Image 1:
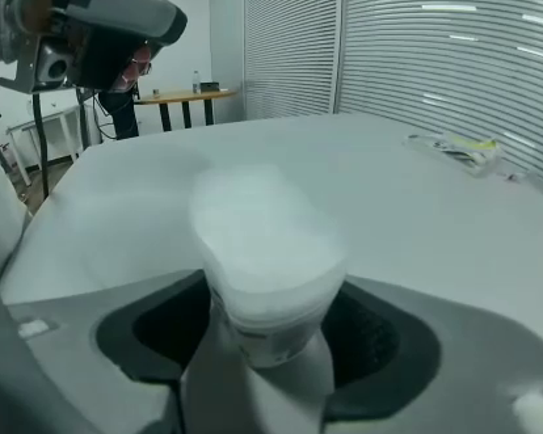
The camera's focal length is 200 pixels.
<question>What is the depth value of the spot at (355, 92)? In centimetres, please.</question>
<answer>Around 79.8 cm.</answer>
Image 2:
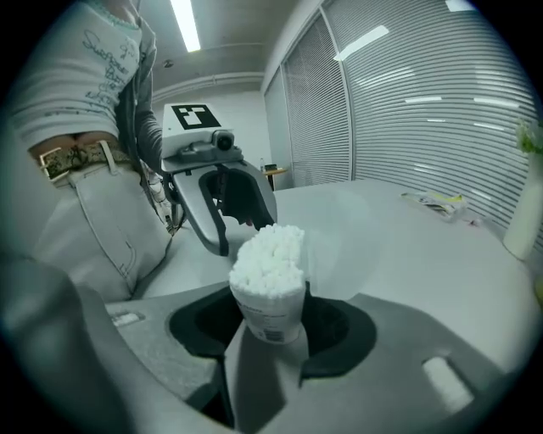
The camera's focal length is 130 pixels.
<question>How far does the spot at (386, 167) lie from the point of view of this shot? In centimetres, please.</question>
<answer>Around 61.4 cm.</answer>
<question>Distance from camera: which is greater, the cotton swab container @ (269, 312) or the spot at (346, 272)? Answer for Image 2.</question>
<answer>The spot at (346, 272).</answer>
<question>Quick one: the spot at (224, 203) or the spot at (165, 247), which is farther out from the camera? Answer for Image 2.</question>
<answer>The spot at (165, 247).</answer>
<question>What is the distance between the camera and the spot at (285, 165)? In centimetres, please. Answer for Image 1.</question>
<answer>Around 28.5 cm.</answer>
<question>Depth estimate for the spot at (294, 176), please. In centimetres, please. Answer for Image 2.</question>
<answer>Around 194.0 cm.</answer>
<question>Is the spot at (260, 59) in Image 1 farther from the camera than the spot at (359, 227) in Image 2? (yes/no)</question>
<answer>Yes.</answer>
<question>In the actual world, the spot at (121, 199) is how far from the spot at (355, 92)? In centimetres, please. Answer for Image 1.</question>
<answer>Around 102.2 cm.</answer>
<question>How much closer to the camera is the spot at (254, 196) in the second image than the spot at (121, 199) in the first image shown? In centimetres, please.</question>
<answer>5.6 cm.</answer>
